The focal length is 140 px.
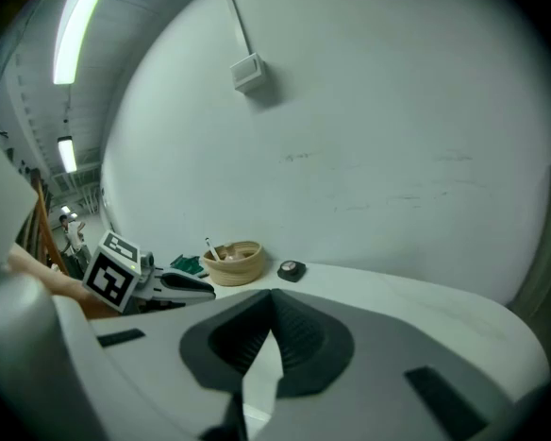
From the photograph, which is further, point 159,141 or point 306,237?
point 159,141

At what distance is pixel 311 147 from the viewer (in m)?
0.331

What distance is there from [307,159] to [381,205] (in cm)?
22.1

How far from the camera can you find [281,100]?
31.1 centimetres

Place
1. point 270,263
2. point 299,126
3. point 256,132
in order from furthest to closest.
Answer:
1. point 270,263
2. point 256,132
3. point 299,126

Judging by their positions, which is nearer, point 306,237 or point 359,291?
point 359,291

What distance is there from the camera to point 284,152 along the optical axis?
0.360 m

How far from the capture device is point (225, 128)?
1.302ft

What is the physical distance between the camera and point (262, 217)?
17.88 inches

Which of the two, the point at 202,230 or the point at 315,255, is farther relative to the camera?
the point at 202,230

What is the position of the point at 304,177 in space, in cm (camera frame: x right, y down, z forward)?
(7.6, -11.4, 36.4)

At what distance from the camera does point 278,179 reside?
0.393m

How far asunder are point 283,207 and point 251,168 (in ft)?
0.500

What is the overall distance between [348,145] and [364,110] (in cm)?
9.4

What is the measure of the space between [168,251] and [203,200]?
0.668 m

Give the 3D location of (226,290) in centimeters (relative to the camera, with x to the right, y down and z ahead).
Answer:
(-14.5, 21.2, 39.1)

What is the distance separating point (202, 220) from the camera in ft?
1.913

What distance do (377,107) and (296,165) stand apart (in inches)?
9.78

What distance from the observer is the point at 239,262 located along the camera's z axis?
0.378m

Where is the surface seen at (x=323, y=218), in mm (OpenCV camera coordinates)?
(130, -5, 381)

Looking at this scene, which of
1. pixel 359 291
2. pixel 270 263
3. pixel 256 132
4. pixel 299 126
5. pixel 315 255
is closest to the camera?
pixel 359 291

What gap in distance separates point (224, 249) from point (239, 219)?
0.419 feet

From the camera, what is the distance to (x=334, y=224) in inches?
14.70
